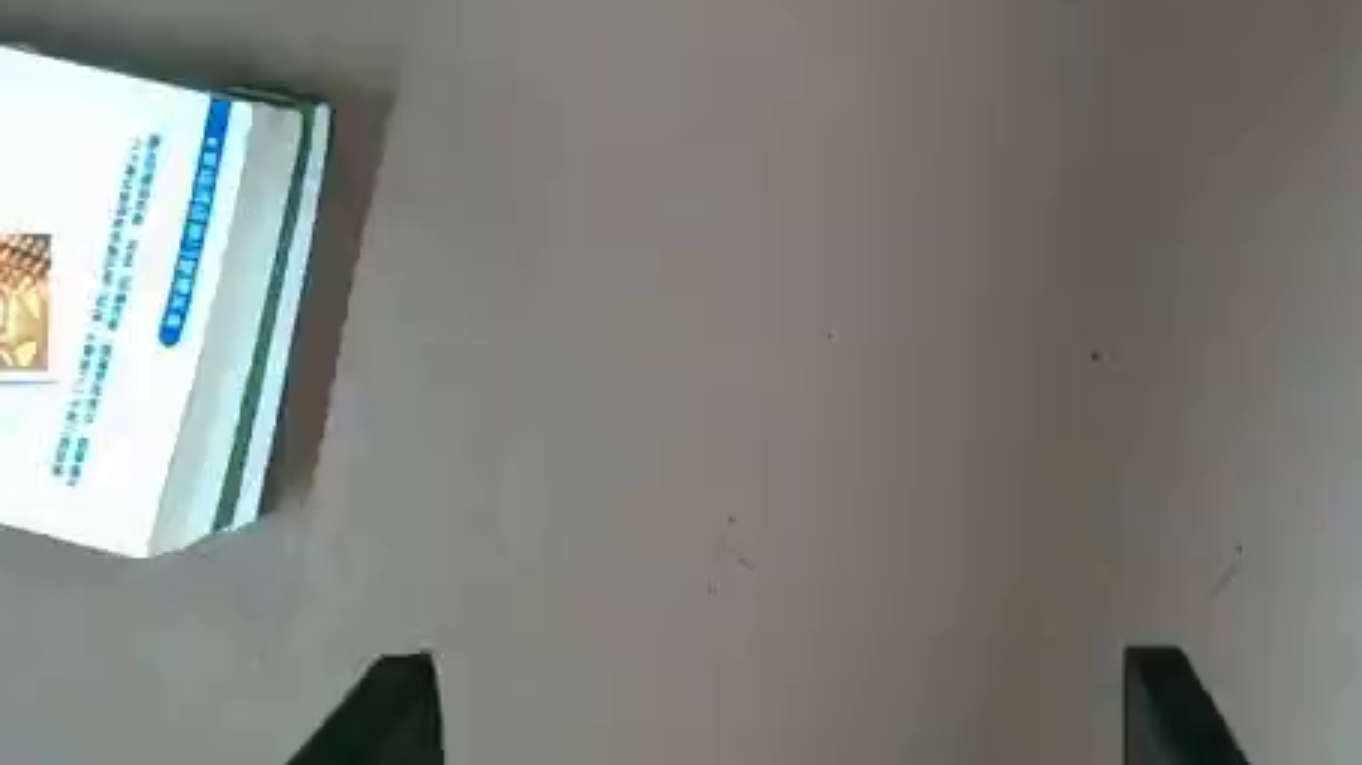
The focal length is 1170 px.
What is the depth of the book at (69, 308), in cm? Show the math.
Physical span: about 16.7 cm
Edges: (27, 530), (114, 73)
Span in the image = sqrt((114 - 27)^2 + (530 - 73)^2) = 465 px
Depth = focal length * physical span / span in the image = 1170 * 16.7 / 465 = 42.0 cm
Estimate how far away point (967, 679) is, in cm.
44.7
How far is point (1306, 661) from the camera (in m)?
0.442
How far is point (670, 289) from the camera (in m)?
0.453
